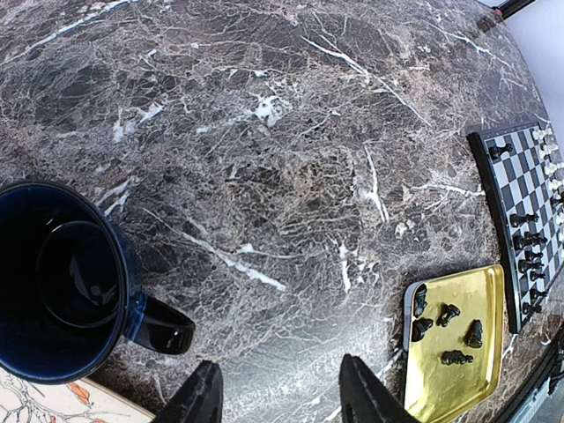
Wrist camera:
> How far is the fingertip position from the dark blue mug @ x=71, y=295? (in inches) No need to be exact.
6 in.
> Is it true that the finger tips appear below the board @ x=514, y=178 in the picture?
Yes.
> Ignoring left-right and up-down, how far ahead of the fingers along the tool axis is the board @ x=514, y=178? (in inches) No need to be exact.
10 in.
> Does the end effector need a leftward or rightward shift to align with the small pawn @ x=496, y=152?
Right.
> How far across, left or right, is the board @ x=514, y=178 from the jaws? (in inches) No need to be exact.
Right by 13 in.
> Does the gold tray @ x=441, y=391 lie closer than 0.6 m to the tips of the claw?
Yes.
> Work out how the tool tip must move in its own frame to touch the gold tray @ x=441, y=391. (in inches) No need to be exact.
Right by 7 in, down by 8 in, forward by 4 in.
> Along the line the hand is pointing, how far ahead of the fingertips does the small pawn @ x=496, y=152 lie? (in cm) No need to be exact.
26 cm.
